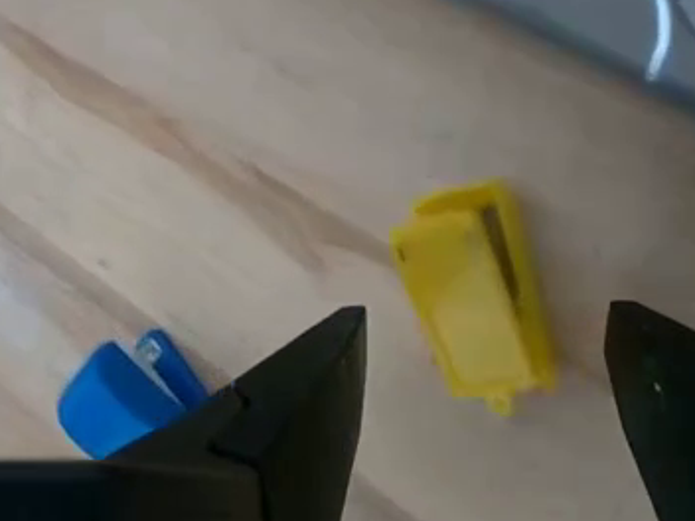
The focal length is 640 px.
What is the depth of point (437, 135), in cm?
12.8
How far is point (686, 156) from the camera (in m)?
0.109
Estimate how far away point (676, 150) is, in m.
0.110
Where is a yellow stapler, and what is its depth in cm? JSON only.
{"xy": [476, 289], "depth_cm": 10.4}
